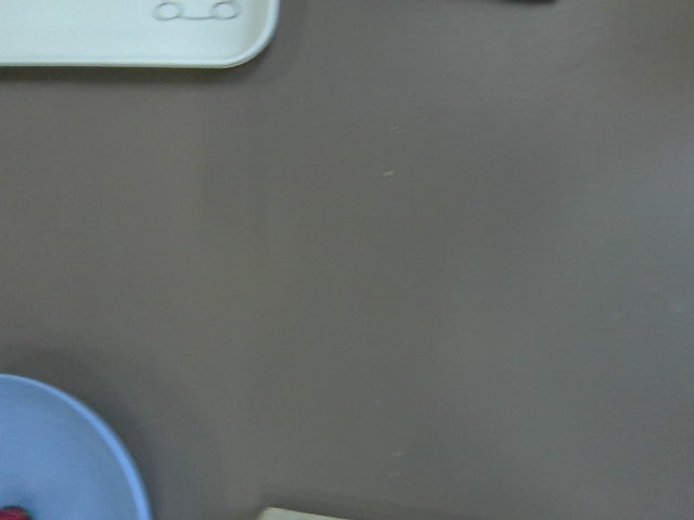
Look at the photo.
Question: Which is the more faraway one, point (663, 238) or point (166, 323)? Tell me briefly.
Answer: That's point (166, 323).

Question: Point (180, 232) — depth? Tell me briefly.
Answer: Looks like 0.338 meters.

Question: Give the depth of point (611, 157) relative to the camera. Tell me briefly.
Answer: Around 0.297 meters.

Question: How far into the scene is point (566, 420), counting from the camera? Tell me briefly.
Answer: 0.298 meters or so.

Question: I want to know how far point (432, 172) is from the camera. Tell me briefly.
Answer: It's roughly 0.313 meters from the lens.

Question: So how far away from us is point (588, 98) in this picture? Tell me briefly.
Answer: 0.299 meters from the camera.

